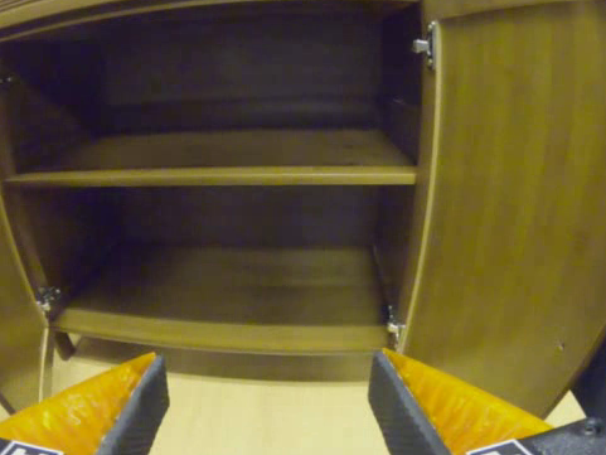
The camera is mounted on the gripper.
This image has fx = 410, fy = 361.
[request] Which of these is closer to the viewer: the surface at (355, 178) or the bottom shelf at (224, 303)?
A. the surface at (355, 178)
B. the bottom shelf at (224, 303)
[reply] A
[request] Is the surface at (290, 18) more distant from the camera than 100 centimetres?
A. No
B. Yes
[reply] A
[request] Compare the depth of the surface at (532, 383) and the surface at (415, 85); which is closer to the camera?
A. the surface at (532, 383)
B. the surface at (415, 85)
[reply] A
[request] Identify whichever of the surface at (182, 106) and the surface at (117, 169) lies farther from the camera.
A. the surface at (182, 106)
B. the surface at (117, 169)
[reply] A
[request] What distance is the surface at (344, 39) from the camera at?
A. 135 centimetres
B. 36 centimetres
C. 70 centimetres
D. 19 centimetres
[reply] C
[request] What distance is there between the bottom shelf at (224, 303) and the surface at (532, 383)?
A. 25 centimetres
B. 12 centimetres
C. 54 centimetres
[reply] C
